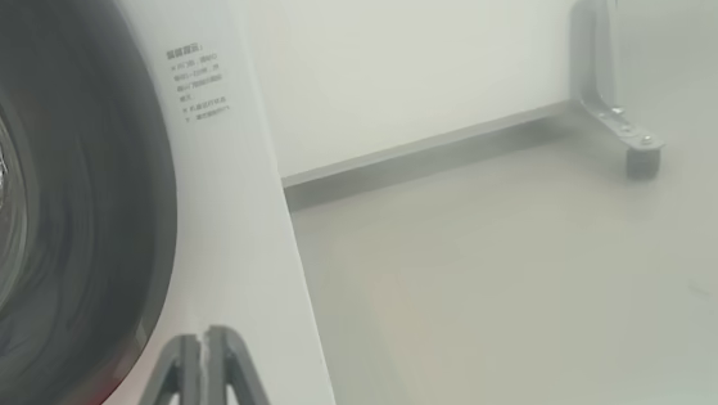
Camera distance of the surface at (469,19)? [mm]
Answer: 1061 millimeters.
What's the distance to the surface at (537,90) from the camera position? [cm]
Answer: 115 centimeters.
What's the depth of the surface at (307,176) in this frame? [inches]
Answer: 44 inches.
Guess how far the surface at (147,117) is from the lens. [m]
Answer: 0.33 meters.
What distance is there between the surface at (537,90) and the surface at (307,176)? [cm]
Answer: 38 centimeters.
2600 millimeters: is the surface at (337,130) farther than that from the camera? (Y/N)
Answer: N.
